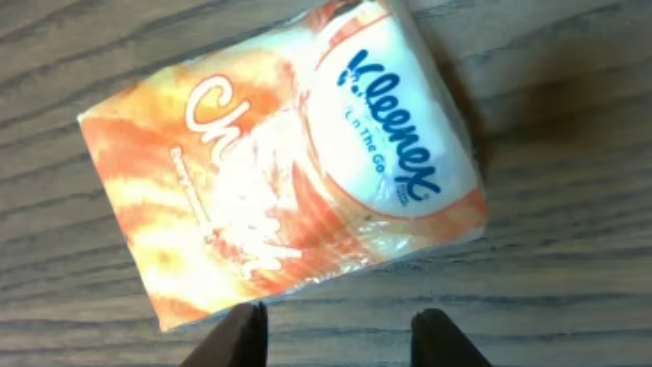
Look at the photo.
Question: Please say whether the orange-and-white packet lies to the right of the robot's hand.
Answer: No.

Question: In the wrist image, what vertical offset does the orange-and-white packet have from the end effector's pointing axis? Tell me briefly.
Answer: 1.8 cm up in the wrist view.

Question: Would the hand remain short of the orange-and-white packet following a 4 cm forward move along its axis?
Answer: No.

